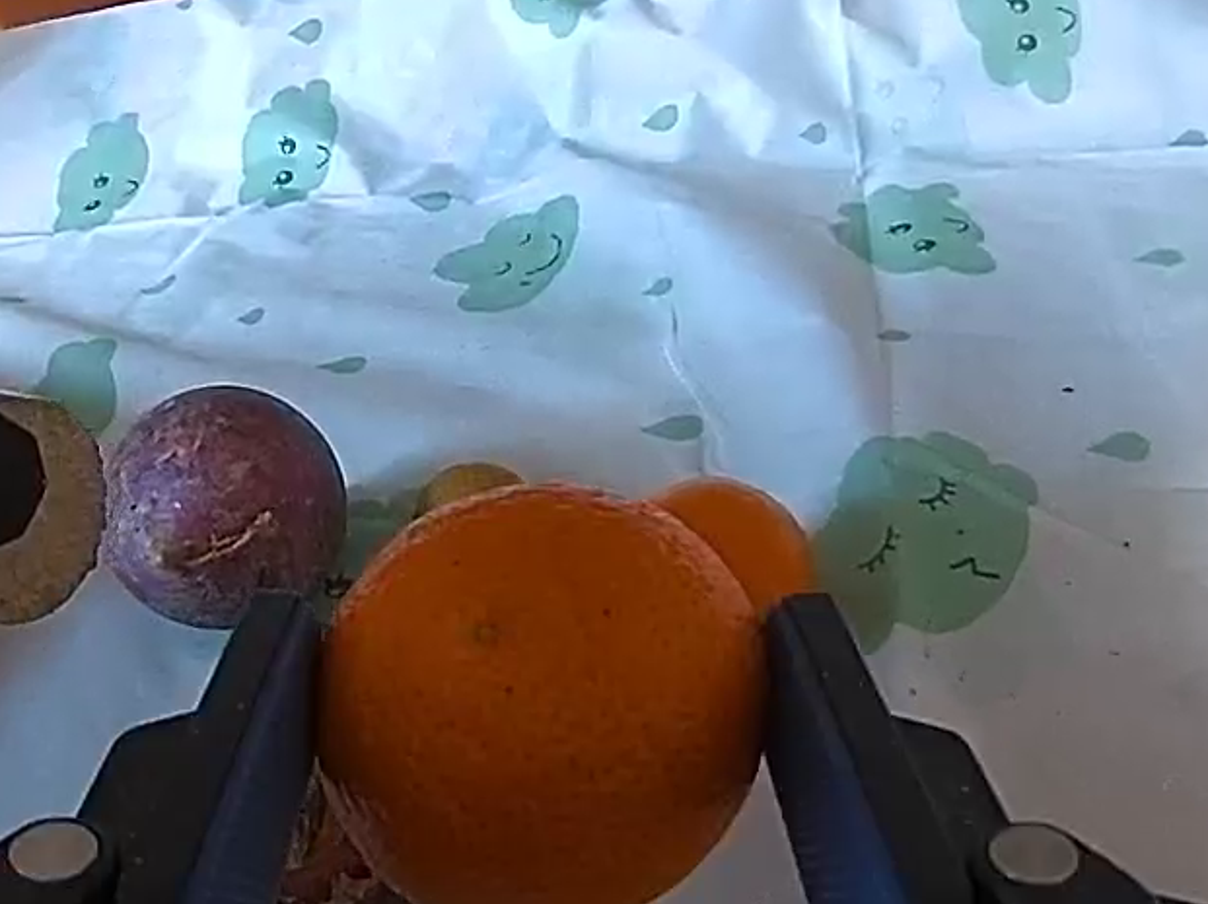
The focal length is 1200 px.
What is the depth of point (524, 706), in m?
0.101
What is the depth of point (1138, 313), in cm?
27.6
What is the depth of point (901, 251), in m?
0.322
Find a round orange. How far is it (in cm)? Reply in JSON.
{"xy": [543, 708], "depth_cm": 10.1}
